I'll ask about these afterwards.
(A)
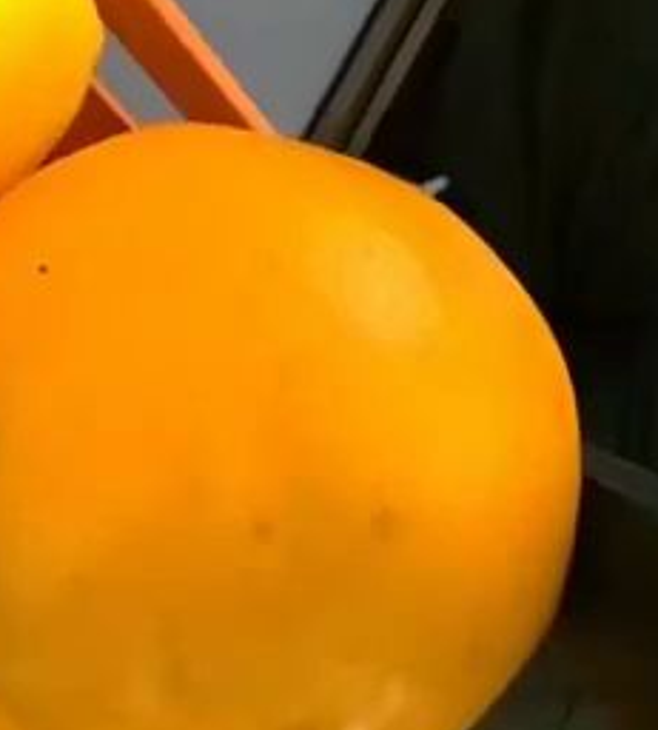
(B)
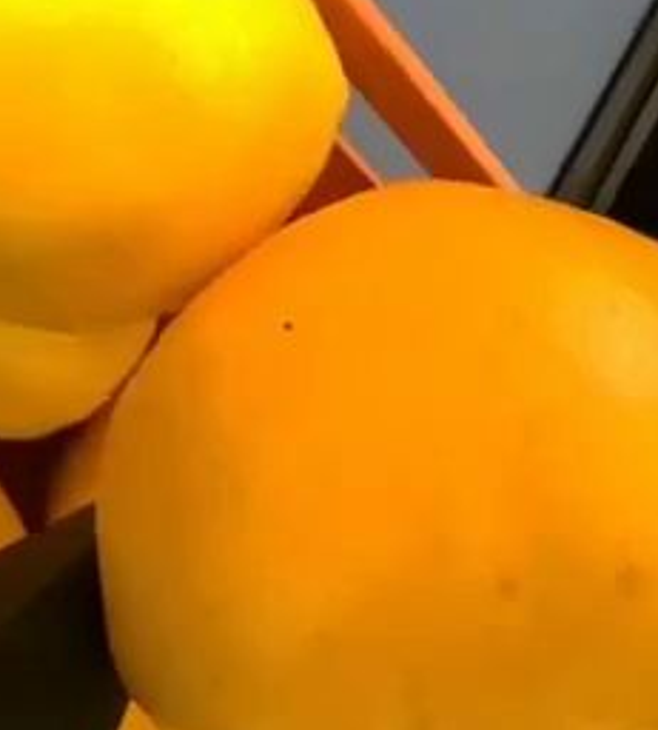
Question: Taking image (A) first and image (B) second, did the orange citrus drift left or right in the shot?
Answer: right

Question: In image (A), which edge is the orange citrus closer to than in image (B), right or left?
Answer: left

